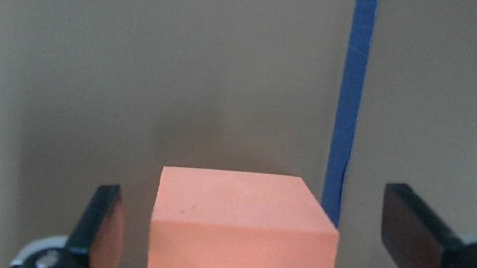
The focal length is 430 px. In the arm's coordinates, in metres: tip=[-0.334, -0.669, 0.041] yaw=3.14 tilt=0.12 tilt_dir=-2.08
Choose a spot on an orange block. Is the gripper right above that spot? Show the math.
Orange block: at (244, 241)
Where the gripper would land: (251, 196)
Gap right in the picture ≈ -0.004 m
Gap up in the picture ≈ -0.007 m
Picture right, in the arm's axes = (cos(yaw), sin(yaw)) = (cos(3.14), sin(3.14)) = (-1.000, 0.002)
Picture up, in the arm's axes = (-sin(yaw), cos(yaw)) = (-0.002, -1.000)
Move = gap right * picture right + gap up * picture up = -0.004 * (-1.000, 0.002) + (-0.007) * (-0.002, -1.000) = (0.004, 0.007) m
New position = tip + move = (-0.334, -0.669) + (0.004, 0.007) = (-0.330, -0.662) m
Distance to move = sqrt(0.004^2 + 0.007^2) = 0.008 m
Lined up (within 0.02 m)? 0.008 < 0.02, so yes
